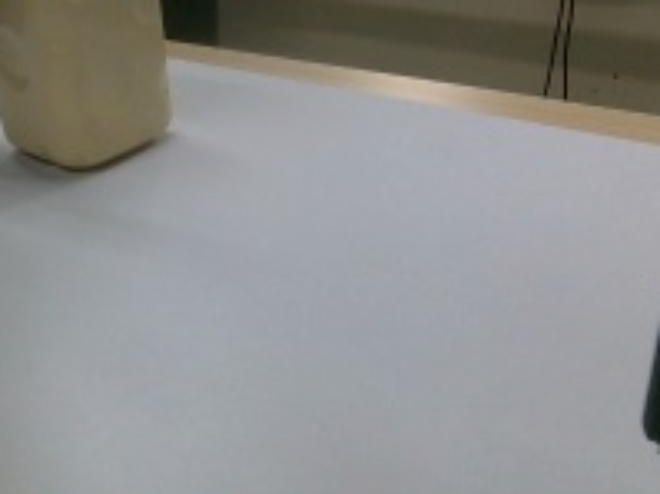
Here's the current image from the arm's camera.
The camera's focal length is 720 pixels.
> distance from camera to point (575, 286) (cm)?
Approximately 28.8 cm.
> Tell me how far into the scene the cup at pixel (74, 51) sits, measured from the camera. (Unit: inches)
Estimated at 13.6 in.
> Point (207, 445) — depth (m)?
It's about 0.214 m away.
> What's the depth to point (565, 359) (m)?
Depth: 0.251 m.
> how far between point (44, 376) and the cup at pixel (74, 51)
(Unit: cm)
roughly 18.1 cm
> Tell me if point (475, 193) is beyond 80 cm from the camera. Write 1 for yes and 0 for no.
0
